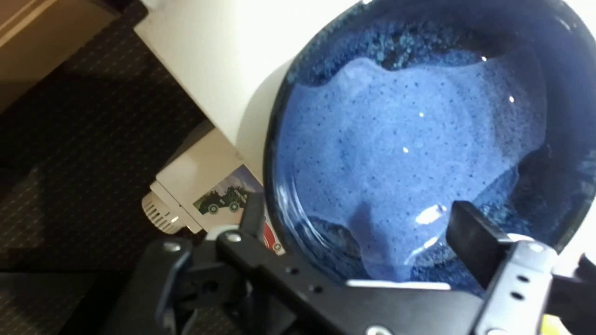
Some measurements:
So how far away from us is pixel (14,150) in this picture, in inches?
About 35.8 inches from the camera.
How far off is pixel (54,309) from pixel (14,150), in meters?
It comes to 0.488 meters.
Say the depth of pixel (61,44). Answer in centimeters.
75.6 centimeters from the camera.
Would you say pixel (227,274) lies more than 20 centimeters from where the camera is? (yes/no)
No.
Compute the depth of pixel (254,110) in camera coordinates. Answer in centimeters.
Pixel (254,110) sits about 21.9 centimeters away.
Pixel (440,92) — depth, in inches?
The camera is 8.3 inches from pixel (440,92).
